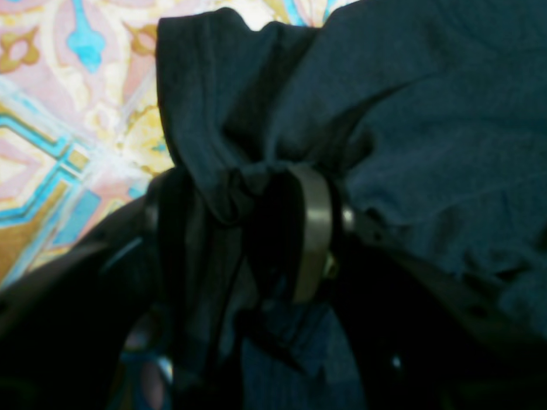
deeper object, the spot at (119, 223) vs the spot at (203, 324) = The spot at (203, 324).
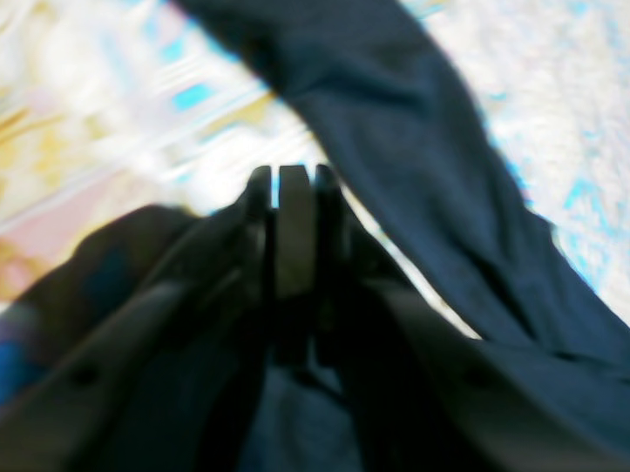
deeper object, the spot at (294, 31) vs the spot at (451, 286) = The spot at (451, 286).
